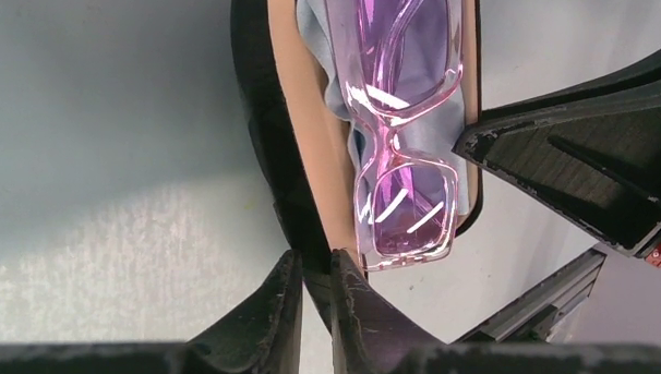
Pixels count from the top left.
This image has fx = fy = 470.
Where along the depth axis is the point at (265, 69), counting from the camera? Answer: Close to 13.7 cm.
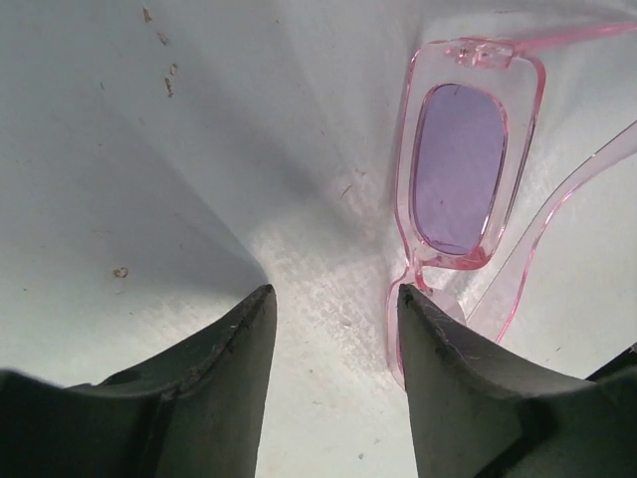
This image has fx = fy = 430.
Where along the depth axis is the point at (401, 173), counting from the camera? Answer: Close to 14.6 cm.
